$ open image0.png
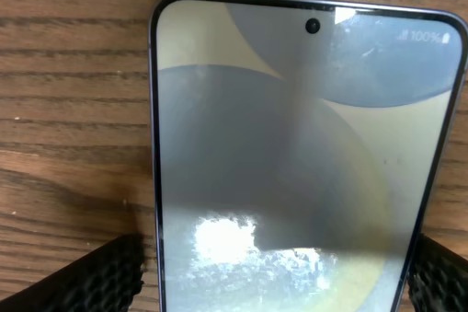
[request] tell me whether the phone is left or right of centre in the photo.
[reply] right
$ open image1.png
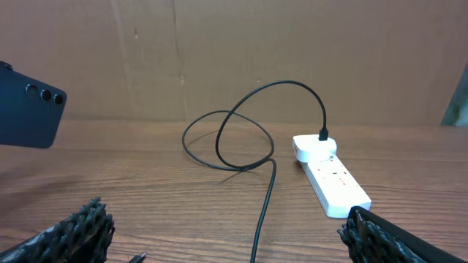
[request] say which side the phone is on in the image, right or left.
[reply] left
